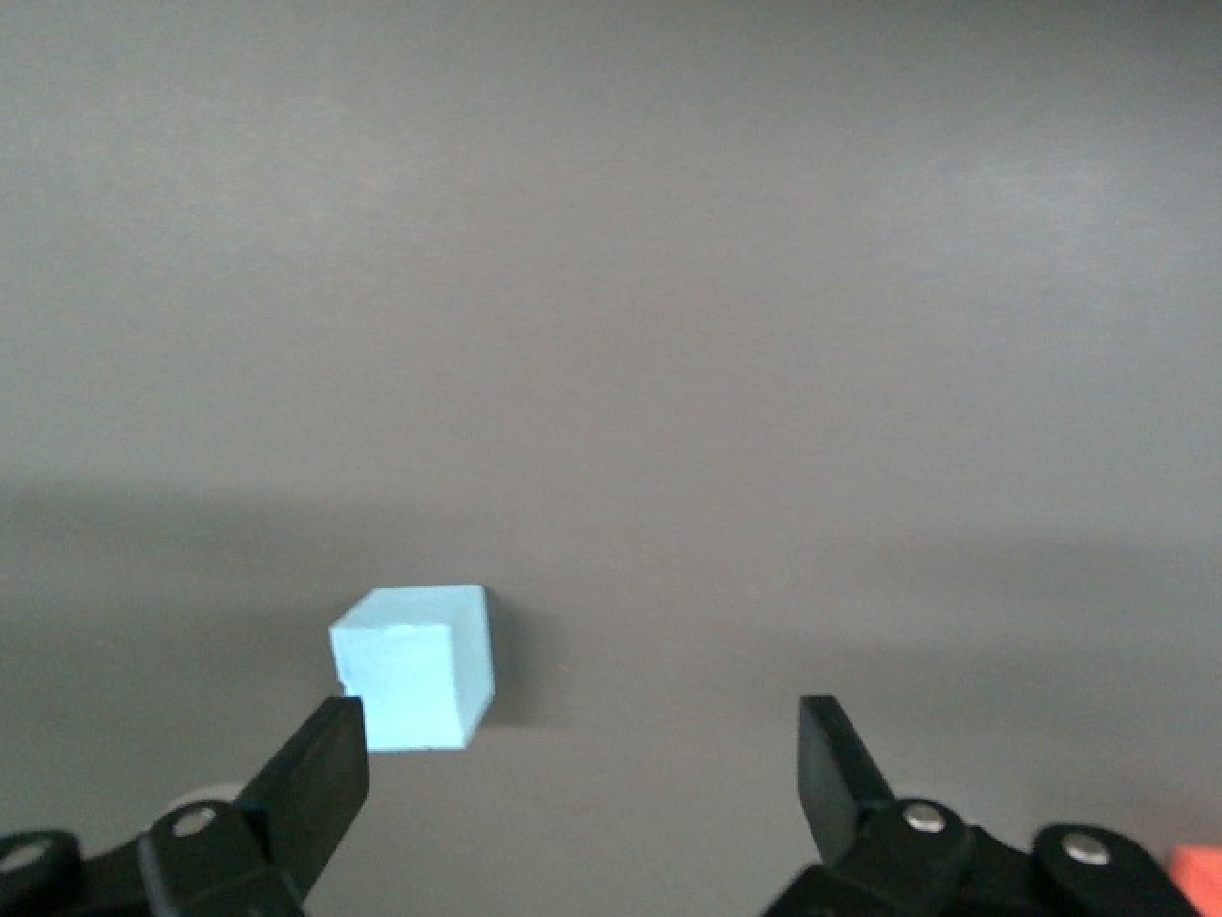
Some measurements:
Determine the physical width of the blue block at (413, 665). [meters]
I'd put it at 0.078 meters.
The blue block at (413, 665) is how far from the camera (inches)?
Around 13.3 inches.
